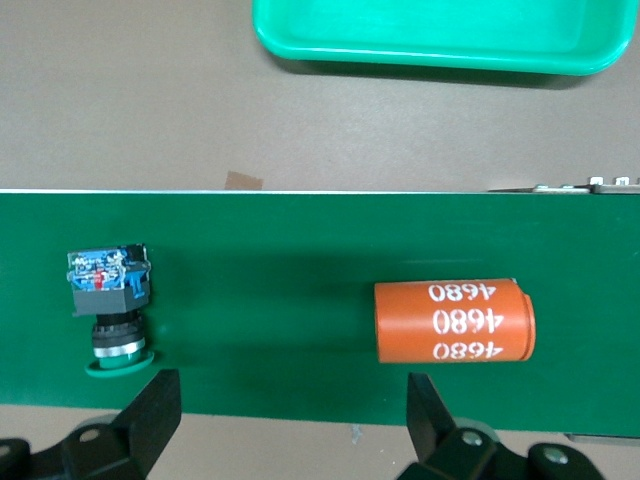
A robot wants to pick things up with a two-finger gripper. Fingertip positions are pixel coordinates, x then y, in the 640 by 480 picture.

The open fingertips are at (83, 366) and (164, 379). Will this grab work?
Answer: No

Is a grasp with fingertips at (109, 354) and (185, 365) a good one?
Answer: No

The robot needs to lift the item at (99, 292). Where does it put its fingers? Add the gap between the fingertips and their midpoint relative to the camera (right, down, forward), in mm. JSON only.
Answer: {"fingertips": [[71, 308], [171, 318]], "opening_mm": 68, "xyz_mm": [-129, 46, 246]}

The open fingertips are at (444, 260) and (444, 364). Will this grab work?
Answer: Yes

